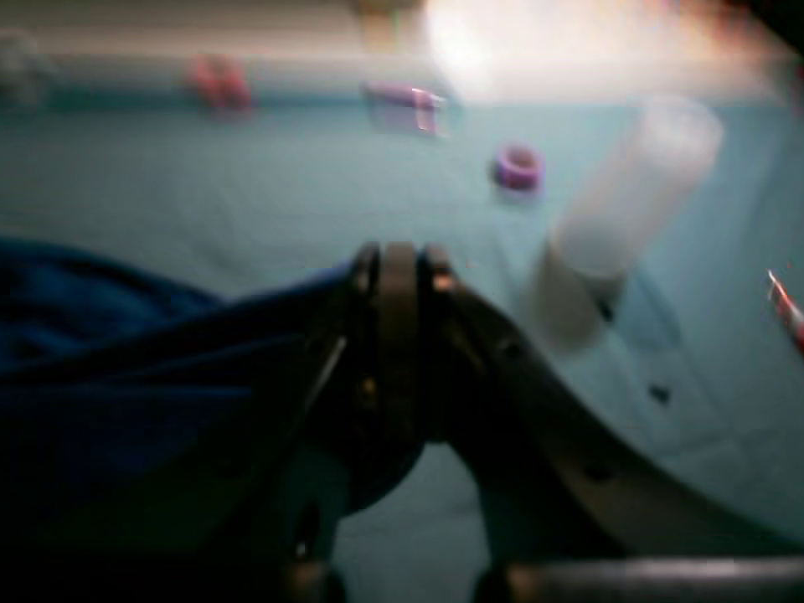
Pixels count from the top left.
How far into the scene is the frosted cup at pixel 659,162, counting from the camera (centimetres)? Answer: Somewhere near 32.3cm.
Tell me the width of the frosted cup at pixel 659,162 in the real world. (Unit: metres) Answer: The frosted cup at pixel 659,162: about 0.068m.
